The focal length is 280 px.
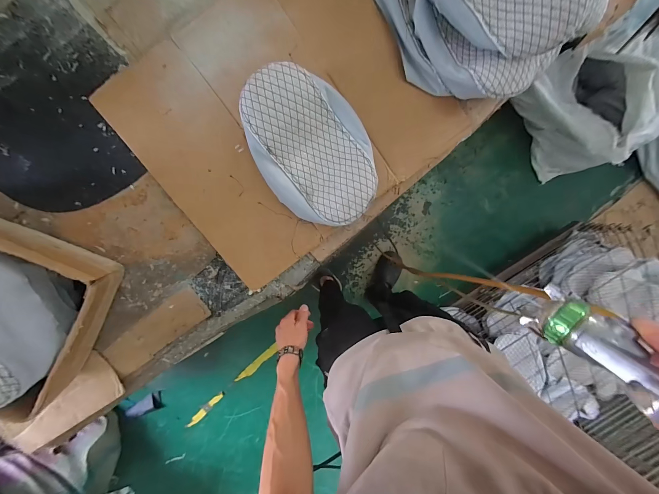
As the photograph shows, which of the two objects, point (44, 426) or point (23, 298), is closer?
point (23, 298)

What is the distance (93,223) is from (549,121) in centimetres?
168.1

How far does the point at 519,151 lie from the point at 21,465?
8.425 feet

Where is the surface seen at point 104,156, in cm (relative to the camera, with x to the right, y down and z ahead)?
(-45.1, -18.1, 55.7)

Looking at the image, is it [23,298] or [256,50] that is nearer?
[23,298]

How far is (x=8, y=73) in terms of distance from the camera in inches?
20.37

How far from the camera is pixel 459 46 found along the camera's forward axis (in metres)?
0.567

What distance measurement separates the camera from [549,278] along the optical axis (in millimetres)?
1220

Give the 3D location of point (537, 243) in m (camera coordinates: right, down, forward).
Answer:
(1.058, -0.020, 1.416)

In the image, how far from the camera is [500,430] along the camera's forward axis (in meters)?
0.292

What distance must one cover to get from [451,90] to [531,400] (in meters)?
0.554

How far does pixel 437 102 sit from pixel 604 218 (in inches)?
59.18

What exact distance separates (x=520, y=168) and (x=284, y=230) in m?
1.408

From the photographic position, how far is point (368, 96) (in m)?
0.589

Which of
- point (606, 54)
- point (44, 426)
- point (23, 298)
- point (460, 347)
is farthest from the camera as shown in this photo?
point (606, 54)

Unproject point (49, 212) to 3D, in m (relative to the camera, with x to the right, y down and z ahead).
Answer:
(-0.550, -0.068, 0.548)

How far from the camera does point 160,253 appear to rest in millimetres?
595

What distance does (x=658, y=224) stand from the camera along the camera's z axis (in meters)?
1.444

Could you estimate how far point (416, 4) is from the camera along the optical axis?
55.5cm

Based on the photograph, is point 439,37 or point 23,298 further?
point 439,37

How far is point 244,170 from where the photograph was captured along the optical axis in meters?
0.587

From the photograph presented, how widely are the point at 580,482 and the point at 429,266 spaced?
4.122 feet

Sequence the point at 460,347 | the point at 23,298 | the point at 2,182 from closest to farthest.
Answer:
the point at 460,347 < the point at 23,298 < the point at 2,182
